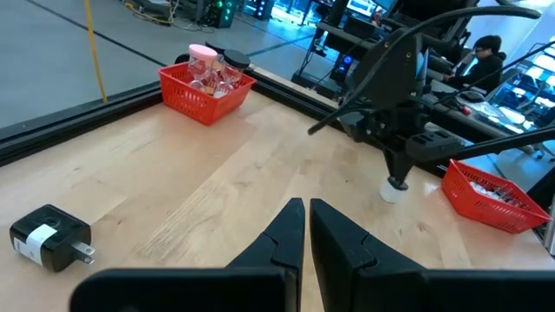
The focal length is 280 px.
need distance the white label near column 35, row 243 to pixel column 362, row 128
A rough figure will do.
346mm
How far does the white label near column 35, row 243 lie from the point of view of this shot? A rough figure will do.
195mm
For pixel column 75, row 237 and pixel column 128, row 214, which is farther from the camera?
pixel column 128, row 214
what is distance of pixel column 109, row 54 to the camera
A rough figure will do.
2494mm
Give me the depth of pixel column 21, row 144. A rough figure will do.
278mm
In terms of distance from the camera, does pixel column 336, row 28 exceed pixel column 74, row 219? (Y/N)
Y
